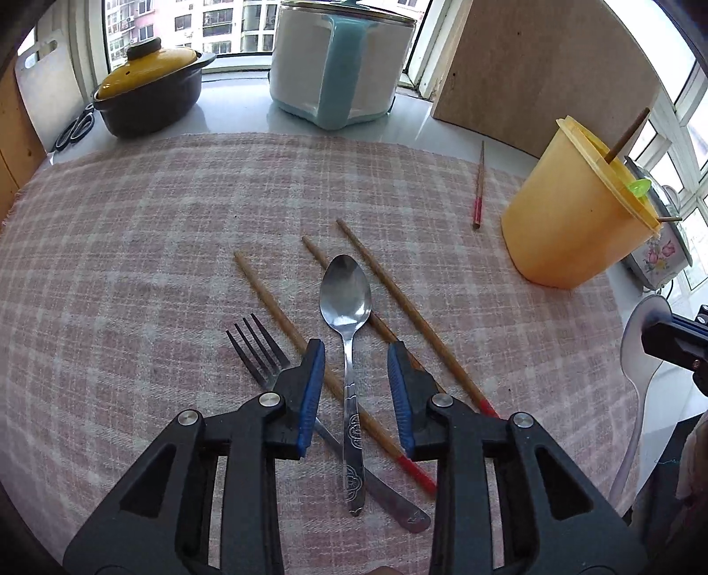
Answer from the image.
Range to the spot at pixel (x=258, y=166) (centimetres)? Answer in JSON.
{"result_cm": 23.0}
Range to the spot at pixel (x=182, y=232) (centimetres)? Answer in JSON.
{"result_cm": 18.2}
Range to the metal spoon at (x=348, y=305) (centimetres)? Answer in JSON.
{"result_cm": 17.7}
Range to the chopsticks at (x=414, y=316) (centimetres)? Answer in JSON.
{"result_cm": 18.7}
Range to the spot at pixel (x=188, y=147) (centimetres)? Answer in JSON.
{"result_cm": 22.8}
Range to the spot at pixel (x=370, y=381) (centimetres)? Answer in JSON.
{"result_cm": 16.2}
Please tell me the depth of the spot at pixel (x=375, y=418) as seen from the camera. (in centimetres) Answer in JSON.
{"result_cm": 15.0}
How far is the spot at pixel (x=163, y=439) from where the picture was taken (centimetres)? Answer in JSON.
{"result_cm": 5.1}
